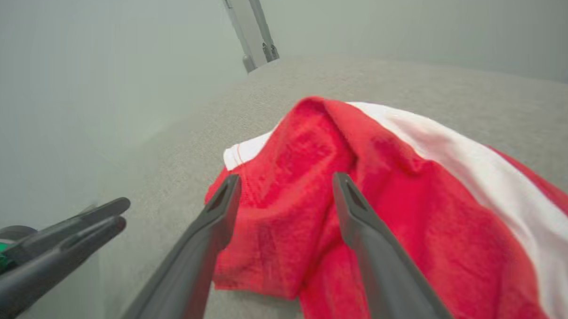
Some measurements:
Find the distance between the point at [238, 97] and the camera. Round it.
Around 46cm
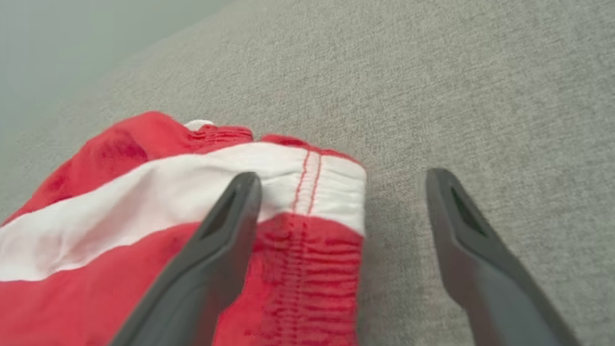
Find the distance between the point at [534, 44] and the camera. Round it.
Around 15cm
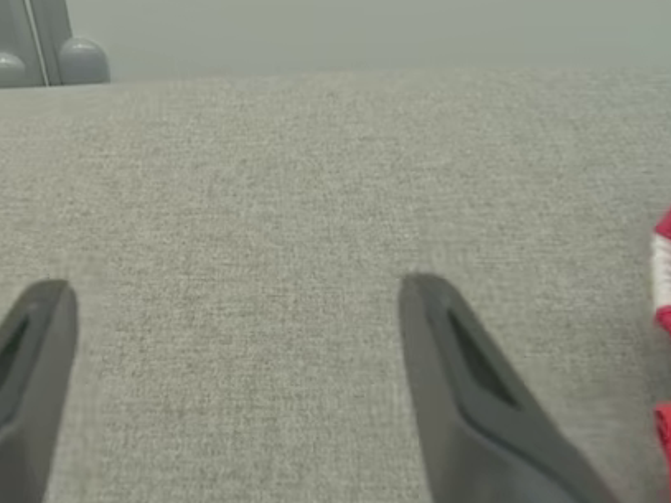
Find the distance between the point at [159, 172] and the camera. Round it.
Around 29cm
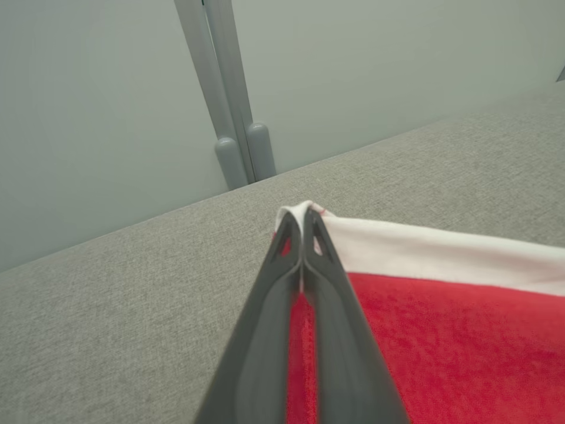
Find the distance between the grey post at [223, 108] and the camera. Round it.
Around 47cm
